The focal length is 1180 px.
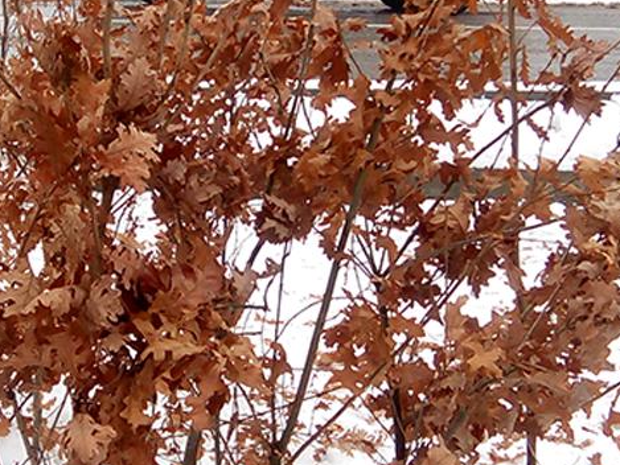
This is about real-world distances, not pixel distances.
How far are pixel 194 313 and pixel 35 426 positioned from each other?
51 cm

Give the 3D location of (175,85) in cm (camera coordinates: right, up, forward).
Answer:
(-20, 22, 183)

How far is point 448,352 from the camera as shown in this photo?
6.33 ft

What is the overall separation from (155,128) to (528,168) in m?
0.82

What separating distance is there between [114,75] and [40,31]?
1.13 feet

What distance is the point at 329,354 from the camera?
2030mm

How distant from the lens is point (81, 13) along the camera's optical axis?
86.7 inches

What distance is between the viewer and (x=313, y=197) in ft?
6.50

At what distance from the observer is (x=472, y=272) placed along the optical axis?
6.76 ft

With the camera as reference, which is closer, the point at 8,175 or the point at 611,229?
the point at 611,229

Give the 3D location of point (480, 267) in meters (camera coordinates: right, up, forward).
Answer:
(0.30, -0.06, 2.06)

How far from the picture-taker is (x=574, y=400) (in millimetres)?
1817

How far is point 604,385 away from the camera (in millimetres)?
2006

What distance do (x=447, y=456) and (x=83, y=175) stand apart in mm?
684

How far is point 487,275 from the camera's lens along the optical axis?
6.77 feet

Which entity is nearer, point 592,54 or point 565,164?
point 592,54

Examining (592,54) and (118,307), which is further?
(592,54)

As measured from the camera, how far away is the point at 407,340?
6.38ft

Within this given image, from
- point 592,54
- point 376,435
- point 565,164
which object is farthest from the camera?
point 565,164

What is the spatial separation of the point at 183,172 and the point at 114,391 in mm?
350

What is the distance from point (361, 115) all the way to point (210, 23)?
1.15 feet

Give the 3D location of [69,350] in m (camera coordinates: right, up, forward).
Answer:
(-0.34, -0.17, 1.70)

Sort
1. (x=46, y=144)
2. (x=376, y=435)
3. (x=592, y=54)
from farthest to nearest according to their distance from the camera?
(x=376, y=435)
(x=592, y=54)
(x=46, y=144)
